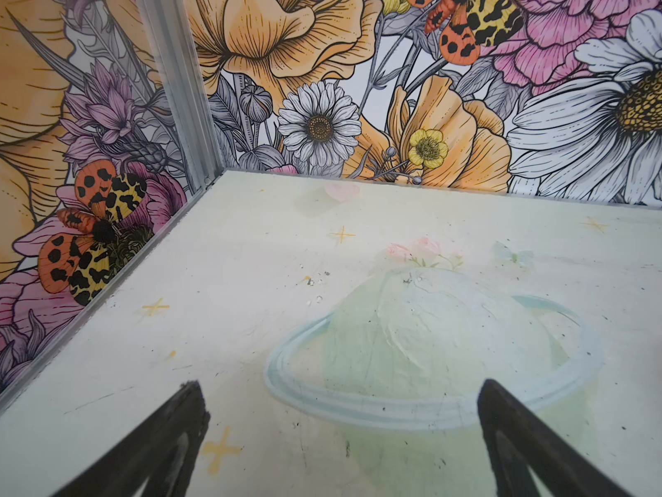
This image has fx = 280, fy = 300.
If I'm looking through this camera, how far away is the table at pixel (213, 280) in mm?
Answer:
285 mm
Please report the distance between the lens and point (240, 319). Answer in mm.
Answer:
252 mm
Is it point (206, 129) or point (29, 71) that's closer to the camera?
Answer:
point (29, 71)
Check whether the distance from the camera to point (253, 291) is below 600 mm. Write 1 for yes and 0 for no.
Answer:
1
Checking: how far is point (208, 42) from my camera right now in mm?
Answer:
386 mm
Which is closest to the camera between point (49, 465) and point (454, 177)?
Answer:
point (49, 465)
